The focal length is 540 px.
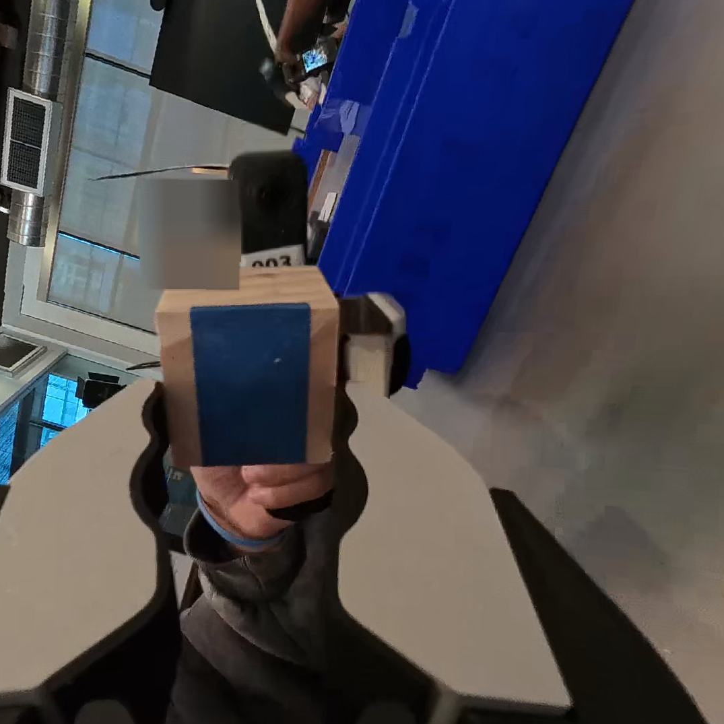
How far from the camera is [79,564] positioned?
0.222 ft

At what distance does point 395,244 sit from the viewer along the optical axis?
0.377 metres

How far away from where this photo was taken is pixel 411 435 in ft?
0.353

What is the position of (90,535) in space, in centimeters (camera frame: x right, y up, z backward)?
(-4.1, -2.6, -7.2)

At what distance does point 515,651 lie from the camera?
0.223 ft

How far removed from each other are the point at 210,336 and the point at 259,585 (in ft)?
0.953

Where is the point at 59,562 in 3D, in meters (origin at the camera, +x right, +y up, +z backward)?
(-0.043, -0.028, -0.067)

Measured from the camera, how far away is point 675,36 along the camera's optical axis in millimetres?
330

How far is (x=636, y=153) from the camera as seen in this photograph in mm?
322

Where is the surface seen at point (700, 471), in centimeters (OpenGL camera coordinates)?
(11.2, -4.0, -21.2)

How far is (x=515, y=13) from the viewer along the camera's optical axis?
361 mm

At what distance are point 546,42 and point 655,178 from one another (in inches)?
4.99

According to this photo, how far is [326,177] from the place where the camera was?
1.710m

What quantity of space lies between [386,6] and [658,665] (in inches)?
38.78

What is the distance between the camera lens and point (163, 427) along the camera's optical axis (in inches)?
4.54
